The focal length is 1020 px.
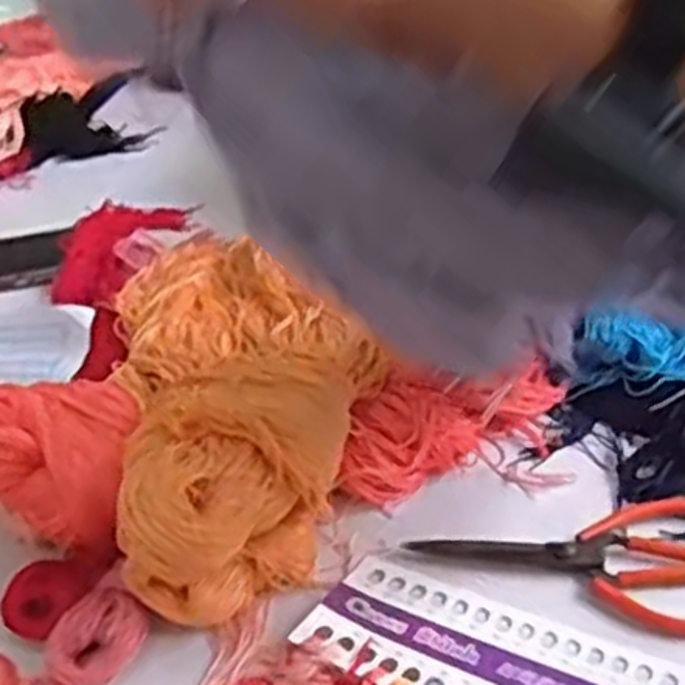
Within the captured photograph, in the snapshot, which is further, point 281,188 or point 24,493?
point 24,493

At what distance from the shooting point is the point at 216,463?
0.502 m

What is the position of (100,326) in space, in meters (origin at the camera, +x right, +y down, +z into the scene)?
(-0.173, -0.008, 0.771)

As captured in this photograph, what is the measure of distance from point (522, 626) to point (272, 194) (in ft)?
0.856

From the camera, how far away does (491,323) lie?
49.2 cm

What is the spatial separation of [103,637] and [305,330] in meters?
0.216

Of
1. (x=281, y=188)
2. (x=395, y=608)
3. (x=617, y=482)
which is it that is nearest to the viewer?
(x=281, y=188)

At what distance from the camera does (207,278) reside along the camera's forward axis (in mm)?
764

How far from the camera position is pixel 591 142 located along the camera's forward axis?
1.154 ft

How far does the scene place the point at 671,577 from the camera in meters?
0.544

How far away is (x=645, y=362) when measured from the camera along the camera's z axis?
26.38 inches

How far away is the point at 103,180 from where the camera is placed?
1.081m

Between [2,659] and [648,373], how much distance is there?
1.419ft

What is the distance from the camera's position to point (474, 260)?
0.459 meters

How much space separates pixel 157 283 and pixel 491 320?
1.218 ft

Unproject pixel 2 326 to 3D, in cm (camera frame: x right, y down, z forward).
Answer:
(-25.5, -0.8, 81.3)

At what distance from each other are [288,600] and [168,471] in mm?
117

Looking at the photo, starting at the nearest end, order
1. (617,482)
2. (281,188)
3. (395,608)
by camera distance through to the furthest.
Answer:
(281,188) < (395,608) < (617,482)

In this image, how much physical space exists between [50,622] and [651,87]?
1.344ft

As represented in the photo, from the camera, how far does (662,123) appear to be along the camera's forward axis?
34.5 centimetres

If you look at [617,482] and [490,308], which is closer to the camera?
[490,308]

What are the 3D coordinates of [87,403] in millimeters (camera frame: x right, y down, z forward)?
(-138, 35, 577)
